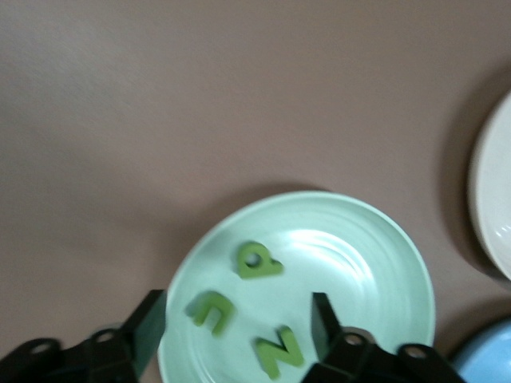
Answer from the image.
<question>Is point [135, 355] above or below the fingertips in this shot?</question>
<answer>Point [135, 355] appears below the fingertips in the shot.</answer>
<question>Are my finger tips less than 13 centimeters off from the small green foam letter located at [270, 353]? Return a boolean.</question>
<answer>true</answer>
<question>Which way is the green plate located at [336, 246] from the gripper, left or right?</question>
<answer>Right, no doubt.</answer>
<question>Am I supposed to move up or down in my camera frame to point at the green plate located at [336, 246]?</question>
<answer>Up, in the image.</answer>
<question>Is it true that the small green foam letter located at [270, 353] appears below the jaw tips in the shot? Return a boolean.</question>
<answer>True.</answer>
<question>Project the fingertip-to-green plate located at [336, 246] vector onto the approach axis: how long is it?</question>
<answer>Roughly 7.1 centimeters.</answer>
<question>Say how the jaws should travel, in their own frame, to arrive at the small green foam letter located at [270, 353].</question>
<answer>Shift 1.9 centimeters right, 6.0 centimeters down and 5.8 centimeters forward.</answer>
